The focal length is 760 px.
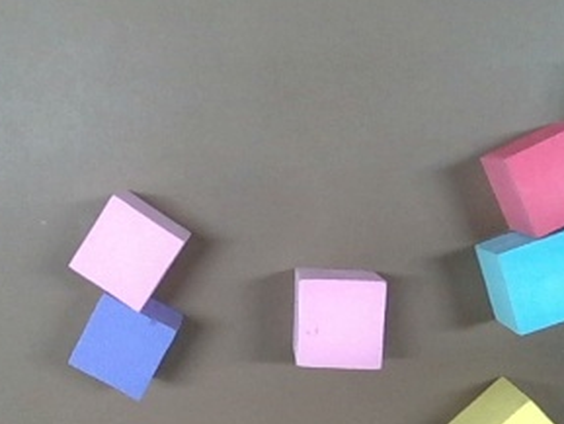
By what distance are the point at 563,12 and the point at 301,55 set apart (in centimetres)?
18.9

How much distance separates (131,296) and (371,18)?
0.264 metres

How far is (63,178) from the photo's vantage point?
576 mm

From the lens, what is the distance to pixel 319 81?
1.892 feet

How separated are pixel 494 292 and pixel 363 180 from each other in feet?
0.417

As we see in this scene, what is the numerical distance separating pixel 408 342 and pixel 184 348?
17.6 centimetres

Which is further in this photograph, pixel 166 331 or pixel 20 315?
pixel 20 315

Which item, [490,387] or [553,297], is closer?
[553,297]

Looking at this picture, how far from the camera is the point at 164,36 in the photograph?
0.571 m

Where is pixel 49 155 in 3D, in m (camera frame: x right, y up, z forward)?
(-0.177, 0.043, 0.575)

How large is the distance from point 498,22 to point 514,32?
0.044 ft

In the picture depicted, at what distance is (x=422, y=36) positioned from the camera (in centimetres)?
57.7

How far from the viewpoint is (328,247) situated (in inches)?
23.06

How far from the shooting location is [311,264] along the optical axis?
0.586 meters

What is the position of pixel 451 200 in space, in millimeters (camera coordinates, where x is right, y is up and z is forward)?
(127, 7, 586)

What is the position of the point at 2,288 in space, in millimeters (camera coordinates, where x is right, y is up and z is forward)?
(-220, -60, 580)

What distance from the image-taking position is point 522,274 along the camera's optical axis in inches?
20.91

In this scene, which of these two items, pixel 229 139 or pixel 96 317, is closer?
pixel 96 317

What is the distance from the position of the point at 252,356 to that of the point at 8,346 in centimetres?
19.6

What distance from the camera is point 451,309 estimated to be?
1.941 ft

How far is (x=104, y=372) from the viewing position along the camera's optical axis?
528mm
